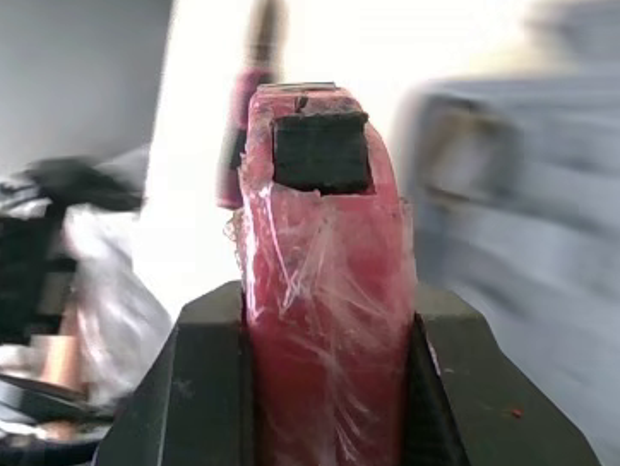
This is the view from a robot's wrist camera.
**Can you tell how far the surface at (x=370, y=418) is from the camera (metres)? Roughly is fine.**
Around 0.08 m.

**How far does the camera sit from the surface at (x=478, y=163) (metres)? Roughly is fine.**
Around 0.25 m.

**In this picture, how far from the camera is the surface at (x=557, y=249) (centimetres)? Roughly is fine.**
Around 21 cm.

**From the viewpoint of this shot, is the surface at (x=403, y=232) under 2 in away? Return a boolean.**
False

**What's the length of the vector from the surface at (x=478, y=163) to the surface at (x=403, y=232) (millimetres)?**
Around 182 mm.

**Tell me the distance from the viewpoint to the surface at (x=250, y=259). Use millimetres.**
Around 75 mm.

